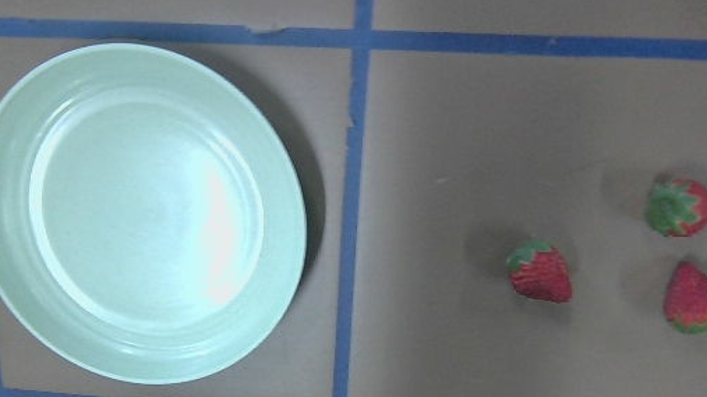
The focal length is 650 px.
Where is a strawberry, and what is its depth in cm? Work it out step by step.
Pixel: (537, 265)
Edge pixels: (508, 270), (566, 270)
Span in the image = 566 - 508 = 58 px
True span ~ 3.1 cm
Depth = focal length * true span / span in the image = 650 * 3.1 / 58 = 34.7 cm
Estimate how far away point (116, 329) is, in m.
0.412
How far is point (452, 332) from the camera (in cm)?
39.9
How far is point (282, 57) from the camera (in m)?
0.357
